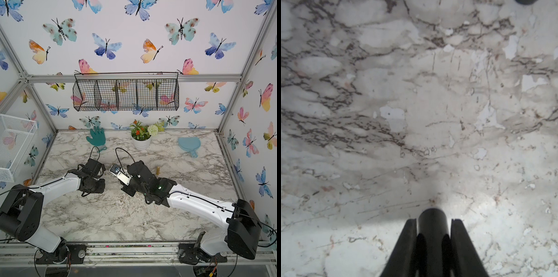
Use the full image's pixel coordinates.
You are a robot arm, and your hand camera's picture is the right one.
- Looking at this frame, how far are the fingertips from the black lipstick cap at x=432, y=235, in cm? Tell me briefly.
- Around 0.8 cm, I'd say.
